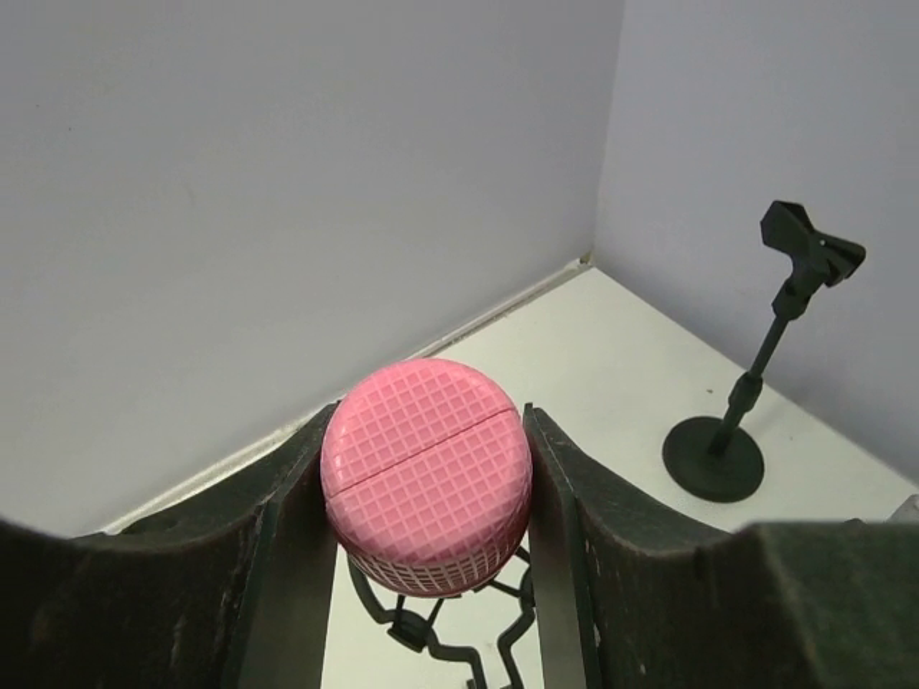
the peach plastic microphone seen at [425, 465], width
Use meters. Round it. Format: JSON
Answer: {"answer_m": 0.04}
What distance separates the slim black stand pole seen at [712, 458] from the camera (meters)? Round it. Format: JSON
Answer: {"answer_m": 0.64}
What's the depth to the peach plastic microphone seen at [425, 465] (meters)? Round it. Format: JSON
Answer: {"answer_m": 0.11}
